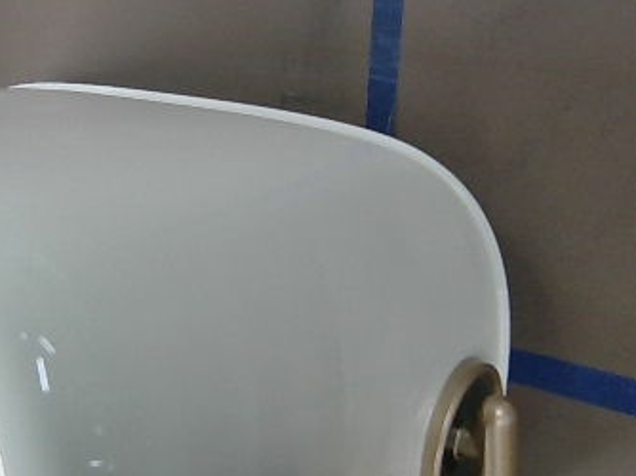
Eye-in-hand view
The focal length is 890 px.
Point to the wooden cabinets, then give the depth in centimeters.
not in the image
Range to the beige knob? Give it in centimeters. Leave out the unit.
21.0
